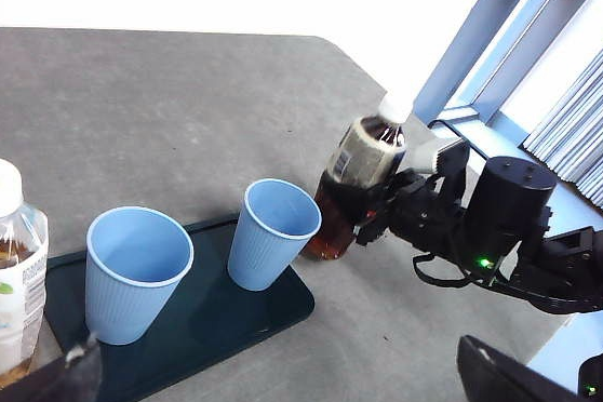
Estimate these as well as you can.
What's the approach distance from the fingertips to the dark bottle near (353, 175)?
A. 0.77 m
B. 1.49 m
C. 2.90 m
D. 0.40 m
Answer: D. 0.40 m
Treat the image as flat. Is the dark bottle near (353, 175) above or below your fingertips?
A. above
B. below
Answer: A. above
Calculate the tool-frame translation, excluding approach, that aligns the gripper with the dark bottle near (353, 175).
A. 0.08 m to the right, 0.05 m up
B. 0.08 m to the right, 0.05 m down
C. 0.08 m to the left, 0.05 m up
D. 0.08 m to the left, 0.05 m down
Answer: B. 0.08 m to the right, 0.05 m down
